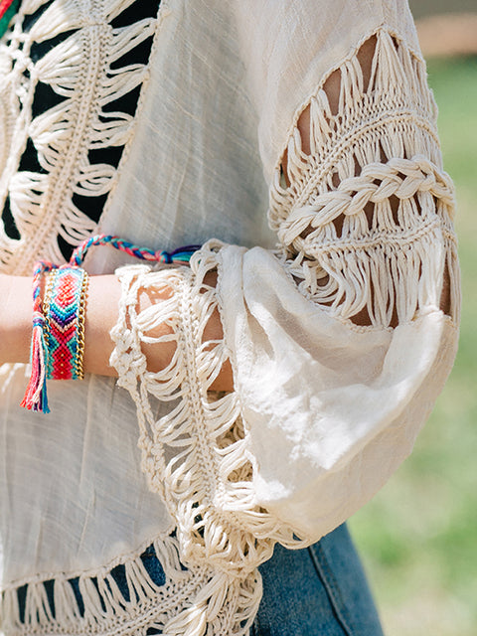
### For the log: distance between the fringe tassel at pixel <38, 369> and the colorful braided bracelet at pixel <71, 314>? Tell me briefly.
Straight line: 0.037 meters.

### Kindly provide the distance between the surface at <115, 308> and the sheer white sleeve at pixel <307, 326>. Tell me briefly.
About 0.114 meters apart.

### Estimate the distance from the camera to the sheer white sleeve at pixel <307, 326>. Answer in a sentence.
That's 0.592 meters.

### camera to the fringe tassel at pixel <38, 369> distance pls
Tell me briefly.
Roughly 0.620 meters.

